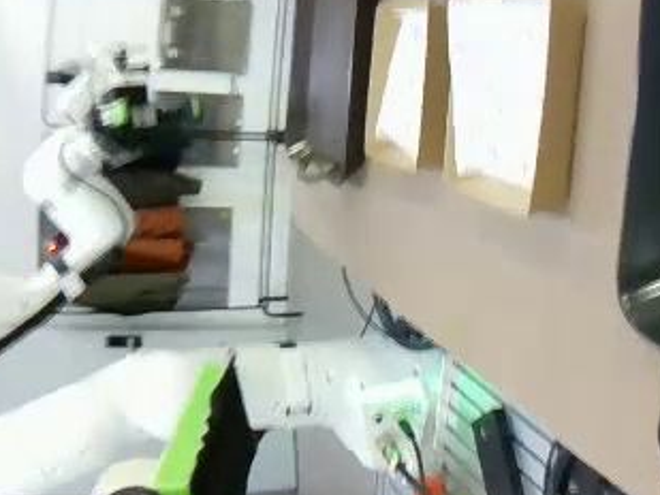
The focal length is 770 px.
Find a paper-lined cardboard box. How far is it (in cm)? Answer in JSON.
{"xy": [406, 109], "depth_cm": 68.3}
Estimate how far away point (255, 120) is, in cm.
416.6
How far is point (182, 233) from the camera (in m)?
3.959
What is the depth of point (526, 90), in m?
0.522
